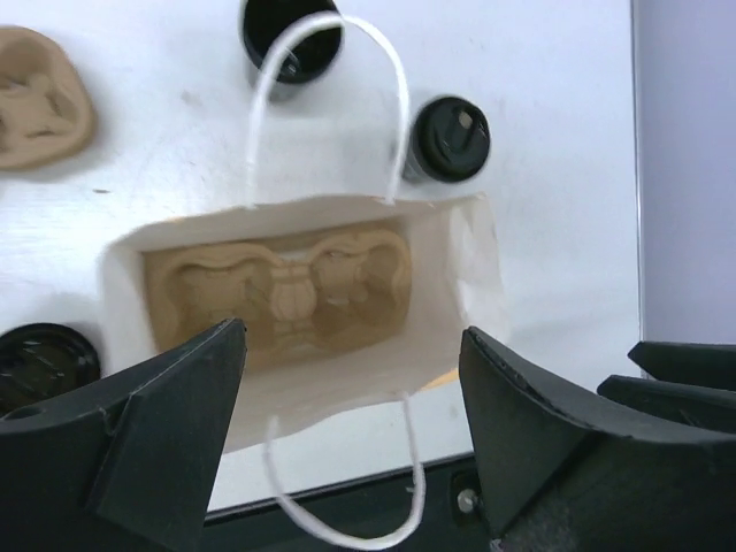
the lidless black cup located at [267, 17] horizontal side vs hand: left
the lidless black cup located at [267, 17] offset from fingertips along pointing direction: 36.8 cm
